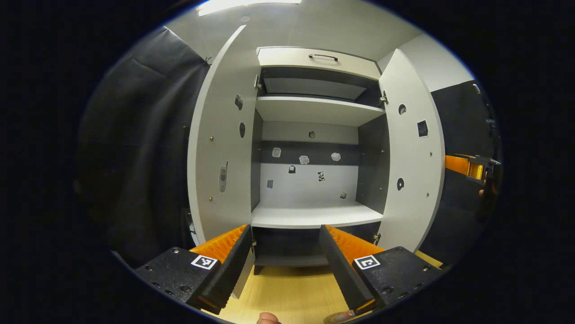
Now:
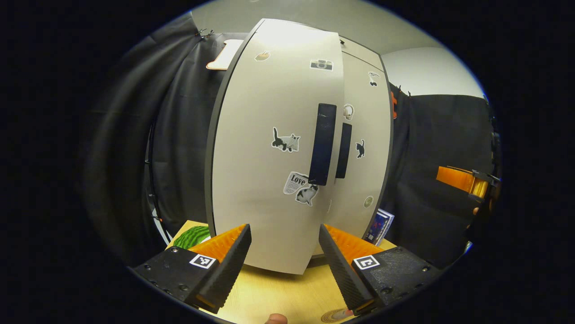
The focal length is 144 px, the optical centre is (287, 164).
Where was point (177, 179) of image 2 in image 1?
hidden
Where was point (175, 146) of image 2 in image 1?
hidden
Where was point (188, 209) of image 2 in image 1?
hidden
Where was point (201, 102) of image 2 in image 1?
hidden
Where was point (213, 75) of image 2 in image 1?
hidden
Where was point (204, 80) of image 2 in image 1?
hidden
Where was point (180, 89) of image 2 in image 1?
hidden
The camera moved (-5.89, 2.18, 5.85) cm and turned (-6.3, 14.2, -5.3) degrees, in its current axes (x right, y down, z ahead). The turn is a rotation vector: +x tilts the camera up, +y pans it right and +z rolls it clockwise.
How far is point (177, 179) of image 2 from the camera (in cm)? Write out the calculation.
In image 1: hidden, so can't triangulate
Estimated depth ~ 55.4 cm
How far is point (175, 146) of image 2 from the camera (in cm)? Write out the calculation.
In image 1: hidden, so can't triangulate
Estimated depth ~ 52.4 cm
